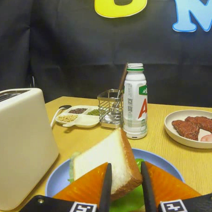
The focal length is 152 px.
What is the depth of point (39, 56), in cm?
77.5
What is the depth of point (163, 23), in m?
0.57
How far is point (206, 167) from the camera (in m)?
0.26
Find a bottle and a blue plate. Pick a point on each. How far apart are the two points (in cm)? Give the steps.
Bottle: at (135, 101), depth ≈ 34.1 cm
Blue plate: at (59, 183), depth ≈ 20.2 cm
Offset across the image ≈ 20.8 cm
Depth offset = 34.1 - 20.2 = 13.9 cm
Straight-line distance = √(offset across the image² + depth offset²) = √(20.8² + 13.9²) = 25.0 cm
